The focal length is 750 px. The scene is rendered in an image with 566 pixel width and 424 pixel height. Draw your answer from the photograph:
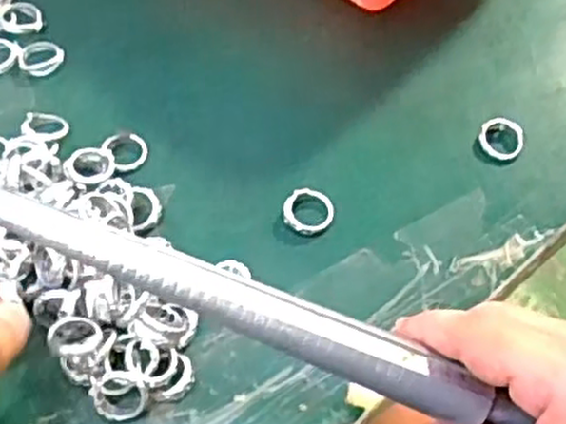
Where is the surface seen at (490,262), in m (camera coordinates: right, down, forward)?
(0.092, 0.023, 0.332)

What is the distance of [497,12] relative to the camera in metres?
0.415

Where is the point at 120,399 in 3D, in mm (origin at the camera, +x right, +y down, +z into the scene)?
(-66, 76, 309)

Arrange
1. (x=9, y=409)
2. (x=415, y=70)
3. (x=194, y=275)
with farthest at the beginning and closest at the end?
(x=415, y=70) > (x=9, y=409) > (x=194, y=275)

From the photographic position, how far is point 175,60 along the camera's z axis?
0.413m

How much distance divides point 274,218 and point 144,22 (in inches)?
6.10

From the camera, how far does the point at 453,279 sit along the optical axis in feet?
1.082

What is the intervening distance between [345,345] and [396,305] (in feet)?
0.245

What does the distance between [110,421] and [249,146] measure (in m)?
0.148

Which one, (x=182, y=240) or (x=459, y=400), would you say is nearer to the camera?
(x=459, y=400)

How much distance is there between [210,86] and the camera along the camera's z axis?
40.1 centimetres

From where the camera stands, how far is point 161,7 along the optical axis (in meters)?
0.438

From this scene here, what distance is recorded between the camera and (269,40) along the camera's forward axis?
0.416 meters

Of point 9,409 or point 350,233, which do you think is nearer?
point 9,409

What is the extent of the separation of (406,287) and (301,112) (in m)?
0.111

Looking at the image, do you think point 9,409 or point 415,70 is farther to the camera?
point 415,70

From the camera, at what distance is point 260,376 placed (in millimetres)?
312

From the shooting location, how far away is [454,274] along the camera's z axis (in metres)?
0.331

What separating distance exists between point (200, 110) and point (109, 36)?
77 mm

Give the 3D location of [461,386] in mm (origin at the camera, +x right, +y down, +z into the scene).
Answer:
(64, 62, 266)

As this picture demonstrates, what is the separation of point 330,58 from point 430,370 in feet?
0.646

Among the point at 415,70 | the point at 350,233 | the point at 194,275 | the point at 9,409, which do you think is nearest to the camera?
the point at 194,275

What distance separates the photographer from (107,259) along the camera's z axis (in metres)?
0.247
